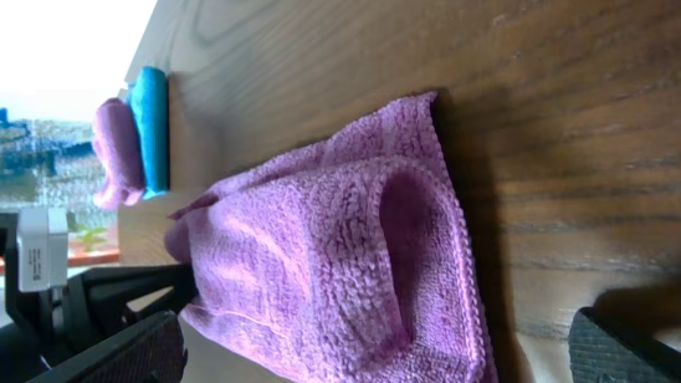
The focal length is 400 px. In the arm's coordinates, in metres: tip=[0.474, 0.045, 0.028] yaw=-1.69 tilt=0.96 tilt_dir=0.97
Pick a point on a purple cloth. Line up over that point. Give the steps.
Purple cloth: pixel (322, 238)
Going straight down, the gripper lands at: (464, 310)
Gap right in the picture ≈ -0.029 m
Gap up in the picture ≈ 0.021 m
Picture right, in the arm's axes = (cos(yaw), sin(yaw)) = (cos(-1.69), sin(-1.69)) = (-0.119, -0.993)
Picture up, in the arm's axes = (-sin(yaw), cos(yaw)) = (0.993, -0.119)
Move = gap right × picture right + gap up × picture up = -0.029 × (-0.119, -0.993) + 0.021 × (0.993, -0.119) = (0.024, 0.026) m
New position = tip + move = (0.474, 0.045) + (0.024, 0.026) = (0.498, 0.071) m
Length of the move = √(0.024² + 0.026²) = 0.035 m
Already lined up (within 0.02 m)? 0.035 ≥ 0.02, so no
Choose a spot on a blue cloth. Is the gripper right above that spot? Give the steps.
Blue cloth: pixel (146, 100)
Going straight down, the gripper lands at: (464, 310)
Gap right in the picture ≈ -0.430 m
Gap up in the picture ≈ 0.122 m
Picture right, in the arm's axes = (cos(yaw), sin(yaw)) = (cos(-1.69), sin(-1.69)) = (-0.119, -0.993)
Picture up, in the arm's axes = (-sin(yaw), cos(yaw)) = (0.993, -0.119)
Move = gap right × picture right + gap up × picture up = -0.430 × (-0.119, -0.993) + 0.122 × (0.993, -0.119) = (0.172, 0.412) m
New position = tip + move = (0.474, 0.045) + (0.172, 0.412) = (0.646, 0.457) m
Length of the move = √(0.172² + 0.412²) = 0.446 m
Lined up (within 0.02 m)? 0.446 ≥ 0.02, so no
